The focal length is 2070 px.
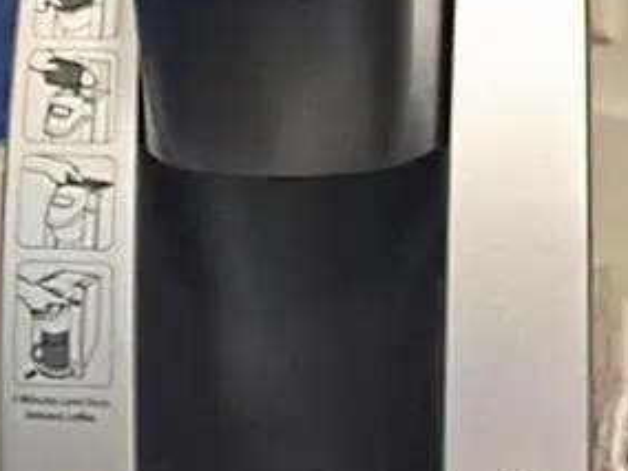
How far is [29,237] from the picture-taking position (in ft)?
2.35

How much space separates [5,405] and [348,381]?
0.12 meters

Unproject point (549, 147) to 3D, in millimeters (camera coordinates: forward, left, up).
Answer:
(694, -79, 30)

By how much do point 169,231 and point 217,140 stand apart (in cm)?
10

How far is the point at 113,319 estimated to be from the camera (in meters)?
0.72

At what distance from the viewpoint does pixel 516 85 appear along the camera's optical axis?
27.3 inches

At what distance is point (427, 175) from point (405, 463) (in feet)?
0.35

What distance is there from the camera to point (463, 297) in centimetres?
70

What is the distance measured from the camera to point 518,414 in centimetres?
71

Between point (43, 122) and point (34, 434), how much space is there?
4.3 inches

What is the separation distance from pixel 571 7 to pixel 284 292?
0.15 m

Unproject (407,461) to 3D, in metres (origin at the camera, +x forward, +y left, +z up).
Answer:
(0.75, -0.03, -0.08)

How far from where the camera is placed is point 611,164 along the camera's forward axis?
1095 mm

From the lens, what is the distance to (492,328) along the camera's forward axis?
70 cm

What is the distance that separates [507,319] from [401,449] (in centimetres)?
8

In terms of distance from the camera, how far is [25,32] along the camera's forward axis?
73 centimetres

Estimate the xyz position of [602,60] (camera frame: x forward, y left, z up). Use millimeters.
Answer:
(1104, -155, 94)

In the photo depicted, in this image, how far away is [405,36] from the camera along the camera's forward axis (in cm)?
66
